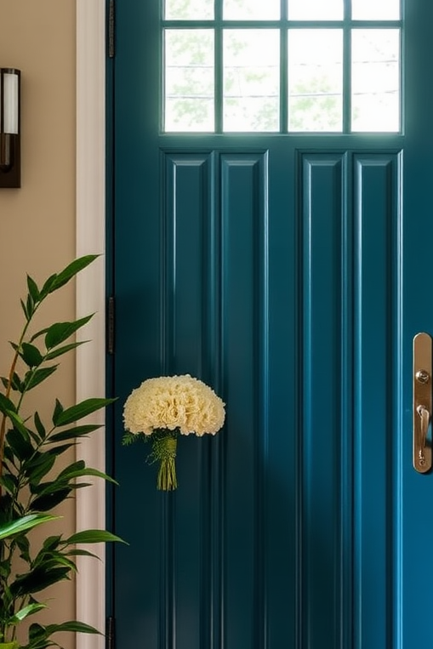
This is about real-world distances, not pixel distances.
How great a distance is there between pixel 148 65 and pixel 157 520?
4.22ft

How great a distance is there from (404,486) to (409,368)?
33cm

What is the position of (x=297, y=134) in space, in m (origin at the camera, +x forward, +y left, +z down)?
(3.46, -0.23, -0.53)

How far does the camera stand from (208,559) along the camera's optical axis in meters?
3.50

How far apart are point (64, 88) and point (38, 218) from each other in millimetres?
374

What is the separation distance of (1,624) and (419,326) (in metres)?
1.38

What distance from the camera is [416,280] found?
11.3 ft

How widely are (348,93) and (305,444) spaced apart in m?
1.00

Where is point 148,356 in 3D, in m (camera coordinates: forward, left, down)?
(3.49, 0.19, 0.09)

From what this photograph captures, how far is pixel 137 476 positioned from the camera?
351 centimetres

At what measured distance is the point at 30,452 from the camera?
3.25 meters

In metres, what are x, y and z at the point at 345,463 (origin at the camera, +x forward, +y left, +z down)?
(3.48, -0.37, 0.39)

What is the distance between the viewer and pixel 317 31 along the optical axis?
3480mm

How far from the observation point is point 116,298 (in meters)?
3.50

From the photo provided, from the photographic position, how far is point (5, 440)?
11.0 ft

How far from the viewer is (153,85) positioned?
137 inches

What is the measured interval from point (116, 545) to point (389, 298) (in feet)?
3.41

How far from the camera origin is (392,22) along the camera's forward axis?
3.46 meters
